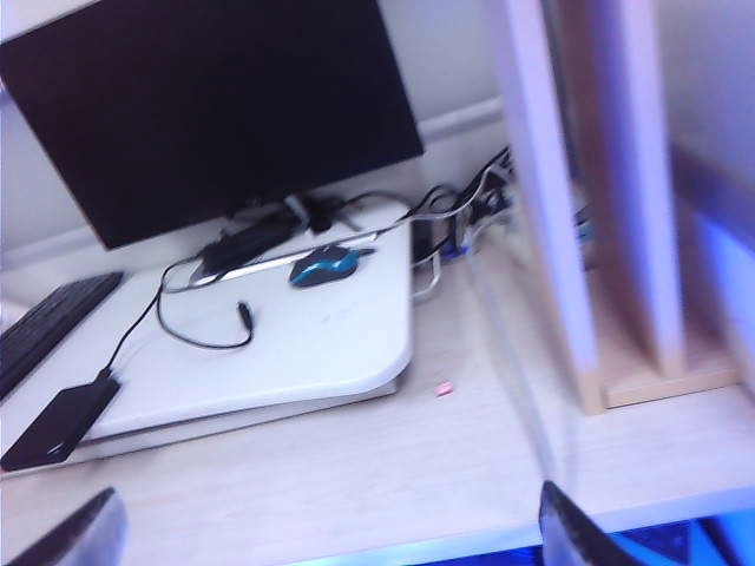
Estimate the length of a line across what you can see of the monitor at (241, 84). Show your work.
Real size ~ 53.7 cm
Endpoints: (40, 144), (389, 40)
Size in the image = sqrt((389 - 40)**2 + (144 - 40)**2) = 364 px
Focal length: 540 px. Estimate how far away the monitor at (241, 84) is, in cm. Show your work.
Distance from the camera = focal length * real size / size in the image = 540 * 53.7 / 364 = 79.7 cm
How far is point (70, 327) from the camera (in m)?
0.841
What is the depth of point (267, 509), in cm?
47.6
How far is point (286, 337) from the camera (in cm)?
60.9
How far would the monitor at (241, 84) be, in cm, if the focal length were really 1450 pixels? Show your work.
Distance from the camera = focal length * real size / size in the image = 1450 * 53.7 / 364 = 213.9 cm
